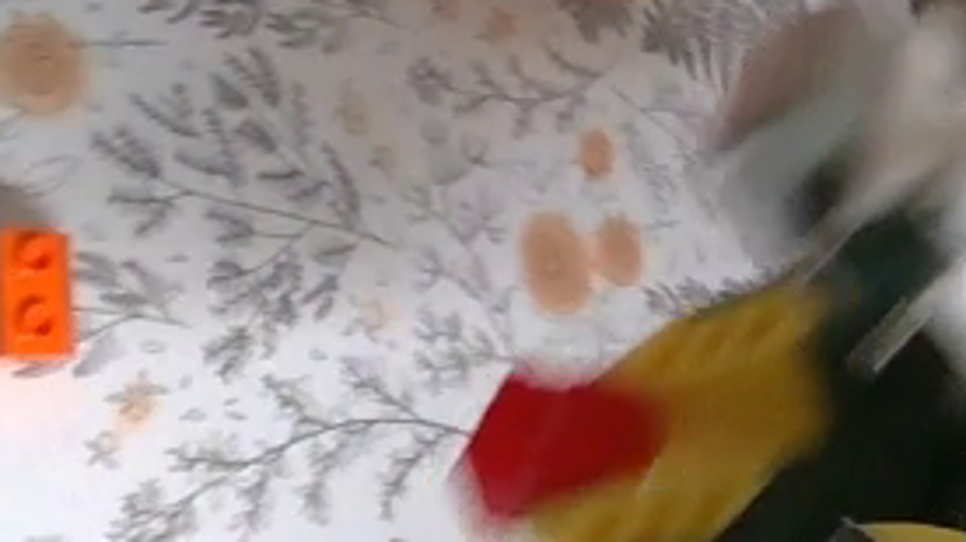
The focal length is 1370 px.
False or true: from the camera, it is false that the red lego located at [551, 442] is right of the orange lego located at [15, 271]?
False
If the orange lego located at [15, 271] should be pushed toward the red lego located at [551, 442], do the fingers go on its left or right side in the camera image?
Left
